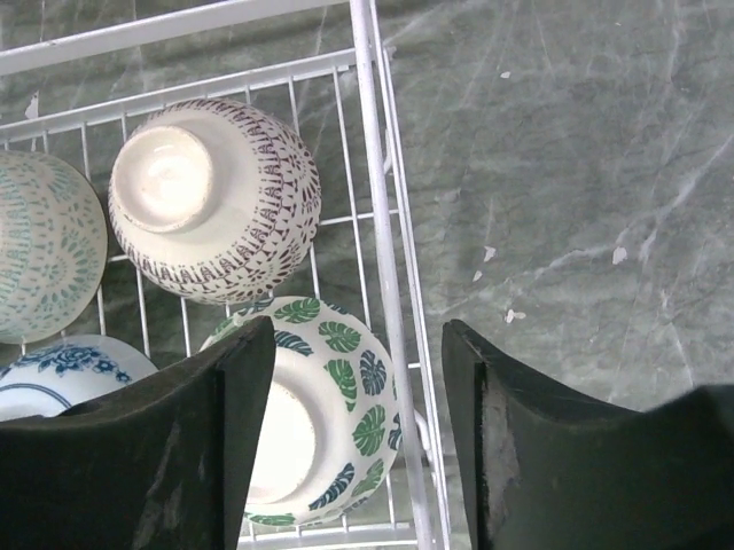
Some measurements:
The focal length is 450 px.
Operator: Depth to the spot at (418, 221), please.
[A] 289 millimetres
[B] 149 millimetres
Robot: [A] 289 millimetres
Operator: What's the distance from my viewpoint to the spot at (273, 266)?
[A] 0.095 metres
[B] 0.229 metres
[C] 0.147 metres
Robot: [B] 0.229 metres
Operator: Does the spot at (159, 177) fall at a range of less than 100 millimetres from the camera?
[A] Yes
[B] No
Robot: [B] No
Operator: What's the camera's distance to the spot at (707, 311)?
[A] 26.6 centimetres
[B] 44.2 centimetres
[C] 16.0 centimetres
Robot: [A] 26.6 centimetres
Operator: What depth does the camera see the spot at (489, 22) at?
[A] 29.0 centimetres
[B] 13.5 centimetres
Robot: [A] 29.0 centimetres
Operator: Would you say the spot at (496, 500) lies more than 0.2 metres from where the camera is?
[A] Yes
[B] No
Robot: [B] No
